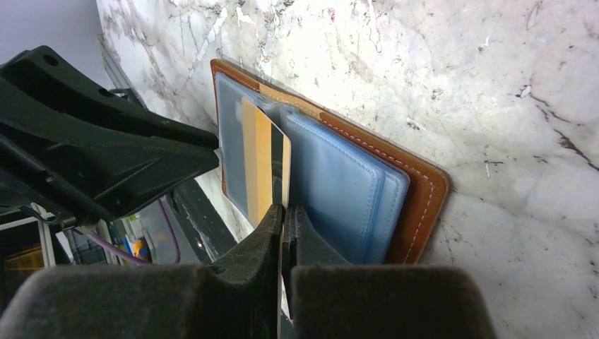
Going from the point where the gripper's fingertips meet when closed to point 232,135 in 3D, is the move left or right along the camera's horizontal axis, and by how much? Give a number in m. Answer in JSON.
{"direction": "left", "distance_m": 0.035}

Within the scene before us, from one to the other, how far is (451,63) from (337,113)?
0.157 feet

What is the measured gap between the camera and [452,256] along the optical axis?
0.323ft

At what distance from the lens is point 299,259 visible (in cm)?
8.1

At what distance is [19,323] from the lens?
0.098ft

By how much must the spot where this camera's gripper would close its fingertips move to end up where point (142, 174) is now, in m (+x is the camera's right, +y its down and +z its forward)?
(-0.096, -0.016, 0.047)

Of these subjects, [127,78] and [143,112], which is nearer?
[143,112]

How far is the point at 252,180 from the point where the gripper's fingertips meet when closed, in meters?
0.038

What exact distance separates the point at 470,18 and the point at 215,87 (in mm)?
152

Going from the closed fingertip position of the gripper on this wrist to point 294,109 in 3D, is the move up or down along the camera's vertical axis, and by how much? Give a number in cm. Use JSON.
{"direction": "up", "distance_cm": 4.6}

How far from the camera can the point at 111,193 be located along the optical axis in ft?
0.649

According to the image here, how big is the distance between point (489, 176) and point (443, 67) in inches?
1.28

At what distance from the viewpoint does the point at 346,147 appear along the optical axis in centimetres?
11.3

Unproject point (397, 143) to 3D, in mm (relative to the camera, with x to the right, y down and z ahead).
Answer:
(33, -9, 104)

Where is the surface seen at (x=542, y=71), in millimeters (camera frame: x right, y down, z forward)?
(54, -22, 68)

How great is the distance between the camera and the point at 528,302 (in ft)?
0.273

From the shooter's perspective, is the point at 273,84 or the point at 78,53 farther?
the point at 78,53

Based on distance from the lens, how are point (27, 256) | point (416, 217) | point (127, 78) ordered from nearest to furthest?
1. point (416, 217)
2. point (127, 78)
3. point (27, 256)

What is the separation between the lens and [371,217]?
10.9 centimetres

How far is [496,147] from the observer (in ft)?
0.261

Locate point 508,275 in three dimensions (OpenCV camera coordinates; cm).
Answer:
(5.8, 3.0, 8.6)

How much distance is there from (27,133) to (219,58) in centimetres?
11.1

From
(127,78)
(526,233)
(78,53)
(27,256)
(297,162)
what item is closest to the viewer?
(526,233)

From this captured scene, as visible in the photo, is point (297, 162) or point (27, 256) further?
point (27, 256)

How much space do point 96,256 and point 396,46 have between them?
2.571m

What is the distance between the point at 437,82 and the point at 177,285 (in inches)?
3.33

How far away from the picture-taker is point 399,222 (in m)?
0.108
